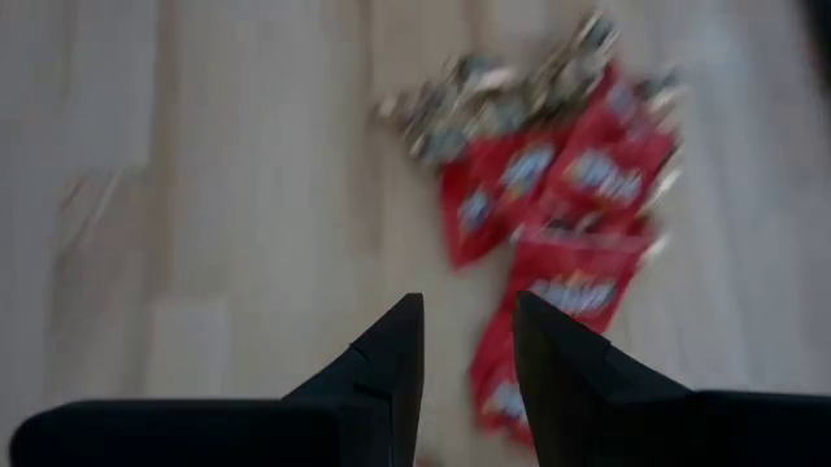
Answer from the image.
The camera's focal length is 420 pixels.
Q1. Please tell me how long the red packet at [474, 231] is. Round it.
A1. approximately 6 cm

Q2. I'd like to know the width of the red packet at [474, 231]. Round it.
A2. approximately 3 cm

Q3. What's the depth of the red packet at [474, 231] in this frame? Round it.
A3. approximately 26 cm

